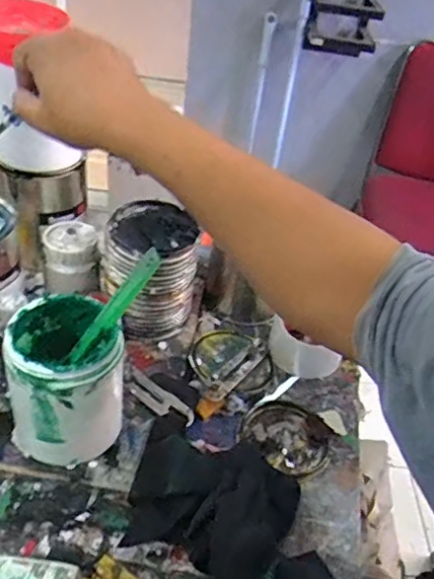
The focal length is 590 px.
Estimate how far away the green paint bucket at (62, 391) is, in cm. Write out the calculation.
Edges: (63, 294), (63, 467)
Physical span ~ 16.4 cm
Span in the image = 467 - 294 = 173 px
Depth = focal length * physical span / span in the image = 590 * 16.4 / 173 = 55.9 cm
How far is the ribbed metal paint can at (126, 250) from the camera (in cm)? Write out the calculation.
Edges: (149, 200), (149, 340)
Physical span ~ 16.3 cm
Span in the image = 340 - 200 = 140 px
Depth = focal length * physical span / span in the image = 590 * 16.3 / 140 = 68.7 cm
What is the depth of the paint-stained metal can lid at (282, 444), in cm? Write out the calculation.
Edges: (246, 414), (328, 460)
Physical span ~ 10.4 cm
Span in the image = sqrt((328 - 246)**2 + (460 - 414)**2) = 94 px
Depth = focal length * physical span / span in the image = 590 * 10.4 / 94 = 65.3 cm
